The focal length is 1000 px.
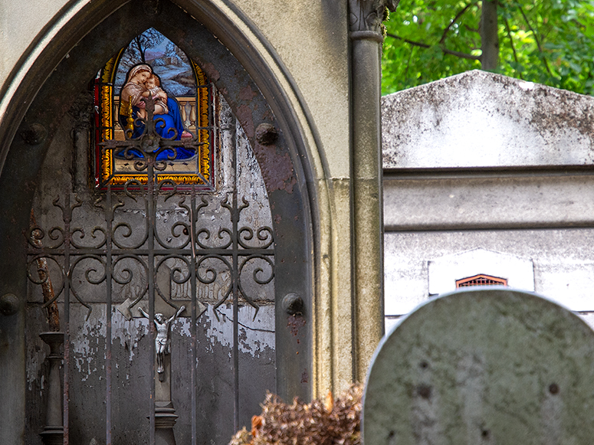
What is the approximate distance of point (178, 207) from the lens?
18.4 feet

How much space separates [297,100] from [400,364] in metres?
1.93

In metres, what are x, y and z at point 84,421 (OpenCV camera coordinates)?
(-1.22, 1.14, 5.78)

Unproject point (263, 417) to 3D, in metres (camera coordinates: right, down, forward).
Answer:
(-0.13, 0.75, 3.86)

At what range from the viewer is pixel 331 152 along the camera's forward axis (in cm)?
485

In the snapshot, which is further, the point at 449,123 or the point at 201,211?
the point at 449,123

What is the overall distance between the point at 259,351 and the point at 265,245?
26.5 inches

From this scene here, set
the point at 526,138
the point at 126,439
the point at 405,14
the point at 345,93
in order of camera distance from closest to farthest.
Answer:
the point at 345,93 → the point at 126,439 → the point at 526,138 → the point at 405,14

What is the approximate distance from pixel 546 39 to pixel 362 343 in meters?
9.65

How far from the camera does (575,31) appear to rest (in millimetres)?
12536

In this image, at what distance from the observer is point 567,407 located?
10.9 feet

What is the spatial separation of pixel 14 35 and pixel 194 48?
34.7 inches

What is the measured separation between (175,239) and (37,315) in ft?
2.97

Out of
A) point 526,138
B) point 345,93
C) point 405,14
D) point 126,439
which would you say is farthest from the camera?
point 405,14

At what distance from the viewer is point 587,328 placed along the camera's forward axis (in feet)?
10.9

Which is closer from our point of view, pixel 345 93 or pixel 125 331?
pixel 345 93

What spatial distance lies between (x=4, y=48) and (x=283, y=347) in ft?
6.51

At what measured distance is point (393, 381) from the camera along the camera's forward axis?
3335mm

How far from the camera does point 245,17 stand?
492 centimetres

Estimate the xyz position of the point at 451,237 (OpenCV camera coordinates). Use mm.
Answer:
(1105, 104, 7133)

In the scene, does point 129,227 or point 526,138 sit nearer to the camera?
point 129,227

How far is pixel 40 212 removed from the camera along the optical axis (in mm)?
5433

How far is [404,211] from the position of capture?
712 cm
